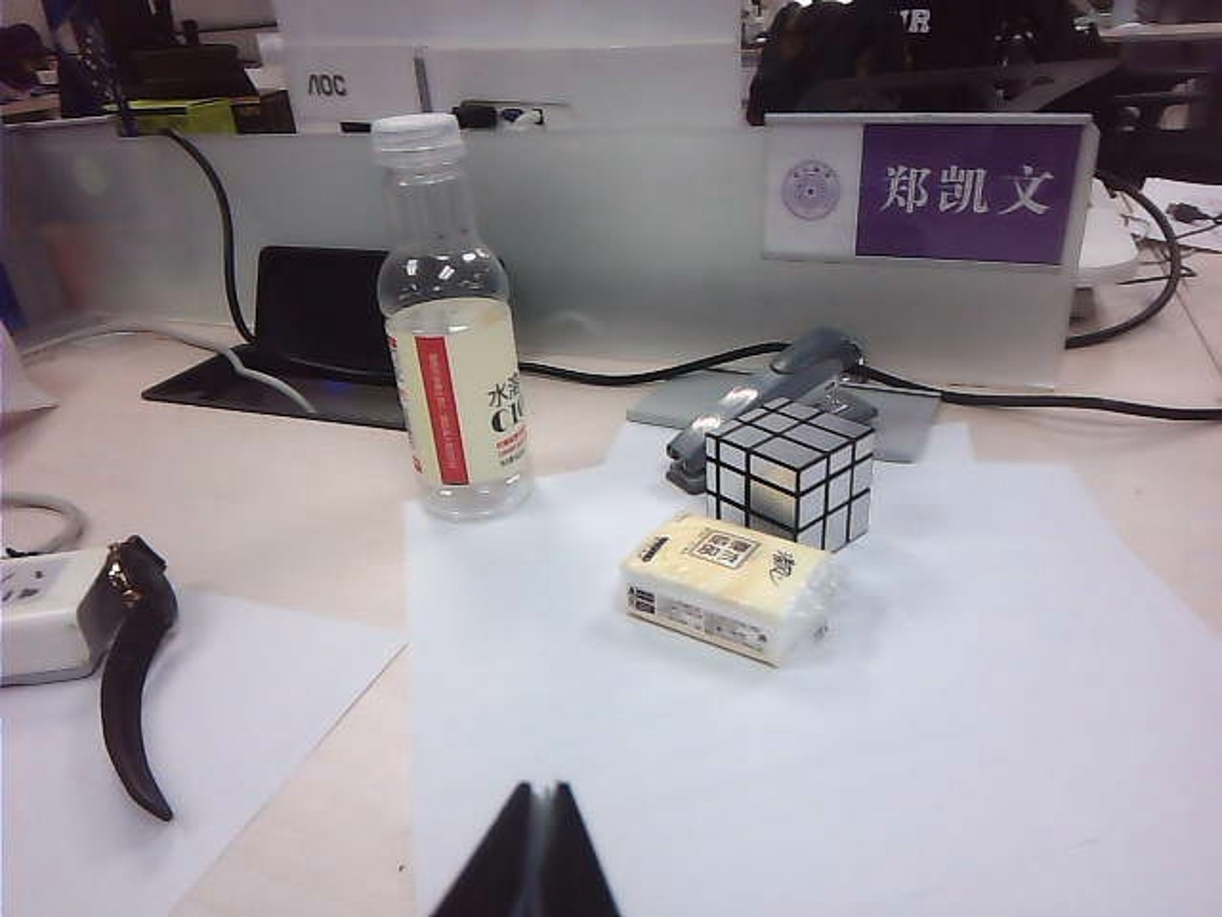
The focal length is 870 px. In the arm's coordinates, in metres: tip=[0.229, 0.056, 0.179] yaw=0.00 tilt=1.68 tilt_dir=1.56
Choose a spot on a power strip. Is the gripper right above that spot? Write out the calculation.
Power strip: pixel (37, 608)
Where the gripper would land: below the picture
Gap right in the picture: about -0.250 m
Gap up in the picture: about 0.228 m
Picture right, in the arm's axes = (cos(yaw), sin(yaw)) = (cos(0.00), sin(0.00)) = (1.000, 0.000)
Picture up, in the arm's axes = (-sin(yaw), cos(yaw)) = (0.000, 1.000)
Move = gap right * picture right + gap up * picture up = -0.250 * (1.000, 0.000) + 0.228 * (0.000, 1.000) = (-0.250, 0.228) m
Target = tip + move = (0.229, 0.056) + (-0.250, 0.228) = (-0.021, 0.284) m
Distance to move = sqrt((-0.250)^2 + 0.228^2) = 0.338 m
Lined up (within 0.02 m)? 0.338 >= 0.02, so no
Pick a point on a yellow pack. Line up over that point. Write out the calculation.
Yellow pack: pixel (730, 585)
Where the gripper would land: below the picture
Gap right in the picture: about 0.040 m
Gap up in the picture: about 0.230 m
Picture right, in the arm's axes = (cos(yaw), sin(yaw)) = (cos(0.00), sin(0.00)) = (1.000, 0.000)
Picture up, in the arm's axes = (-sin(yaw), cos(yaw)) = (0.000, 1.000)
Move = gap right * picture right + gap up * picture up = 0.040 * (1.000, 0.000) + 0.230 * (0.000, 1.000) = (0.040, 0.230) m
Target = tip + move = (0.229, 0.056) + (0.040, 0.230) = (0.269, 0.286) m
Distance to move = sqrt(0.040^2 + 0.230^2) = 0.233 m
Lined up before the move (within 0.02 m)? 0.233 >= 0.02, so no
